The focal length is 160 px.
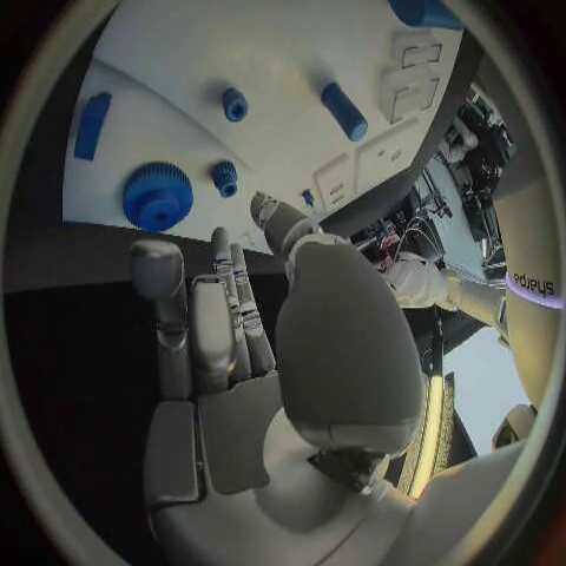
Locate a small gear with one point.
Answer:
(224,176)

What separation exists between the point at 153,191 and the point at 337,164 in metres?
0.199

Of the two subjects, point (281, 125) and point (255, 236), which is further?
point (255, 236)

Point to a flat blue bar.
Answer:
[91, 124]

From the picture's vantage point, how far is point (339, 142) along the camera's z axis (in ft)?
0.466

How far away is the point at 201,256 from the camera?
251mm

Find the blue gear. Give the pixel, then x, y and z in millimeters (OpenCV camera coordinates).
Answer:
(156, 195), at (-90, -52, 90)

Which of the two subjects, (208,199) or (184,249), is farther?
(184,249)

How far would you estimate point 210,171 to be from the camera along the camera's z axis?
11.9 cm

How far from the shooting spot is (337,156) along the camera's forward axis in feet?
0.547

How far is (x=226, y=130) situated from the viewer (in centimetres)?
8.4

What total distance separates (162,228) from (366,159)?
25.9 cm

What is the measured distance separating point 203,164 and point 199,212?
57mm

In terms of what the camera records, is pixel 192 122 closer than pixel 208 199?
Yes

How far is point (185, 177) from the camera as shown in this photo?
0.108 metres

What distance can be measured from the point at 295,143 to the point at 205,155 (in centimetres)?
8.0

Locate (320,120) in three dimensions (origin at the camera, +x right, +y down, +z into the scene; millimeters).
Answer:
(36, -112, 107)

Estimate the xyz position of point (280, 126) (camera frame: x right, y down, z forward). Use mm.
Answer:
(1, -98, 102)

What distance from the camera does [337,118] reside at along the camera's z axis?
0.268ft

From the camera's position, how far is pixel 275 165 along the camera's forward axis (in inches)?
5.70
